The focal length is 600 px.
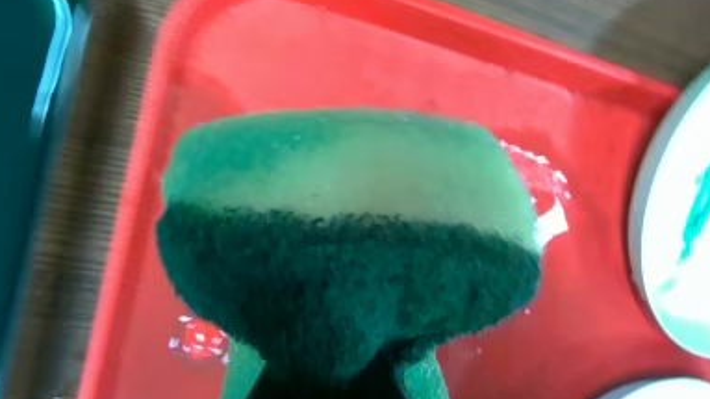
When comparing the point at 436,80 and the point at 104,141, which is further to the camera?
the point at 436,80

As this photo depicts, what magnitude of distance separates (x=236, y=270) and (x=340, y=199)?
0.050 feet

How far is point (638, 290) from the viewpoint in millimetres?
319

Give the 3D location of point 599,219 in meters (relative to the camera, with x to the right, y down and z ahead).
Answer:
(0.125, 0.010, 0.315)

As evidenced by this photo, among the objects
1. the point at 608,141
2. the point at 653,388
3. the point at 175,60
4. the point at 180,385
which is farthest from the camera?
the point at 653,388

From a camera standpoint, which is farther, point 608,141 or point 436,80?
point 608,141

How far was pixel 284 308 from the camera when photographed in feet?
0.24

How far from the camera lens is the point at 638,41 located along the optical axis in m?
0.31

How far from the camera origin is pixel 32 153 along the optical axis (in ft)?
0.68

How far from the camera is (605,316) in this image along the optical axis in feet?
1.08

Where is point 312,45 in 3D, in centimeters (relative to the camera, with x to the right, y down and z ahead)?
(-1.7, -6.2, 23.8)

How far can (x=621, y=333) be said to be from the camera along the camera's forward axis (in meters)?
0.34

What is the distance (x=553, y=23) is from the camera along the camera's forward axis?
0.28 meters

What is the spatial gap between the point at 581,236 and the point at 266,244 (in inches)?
10.67

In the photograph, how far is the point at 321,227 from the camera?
2.82 inches

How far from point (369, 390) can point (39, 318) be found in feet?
0.61

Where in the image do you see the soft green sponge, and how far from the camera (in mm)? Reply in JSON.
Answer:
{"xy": [349, 227], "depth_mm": 72}

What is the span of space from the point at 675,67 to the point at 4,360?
0.34 meters
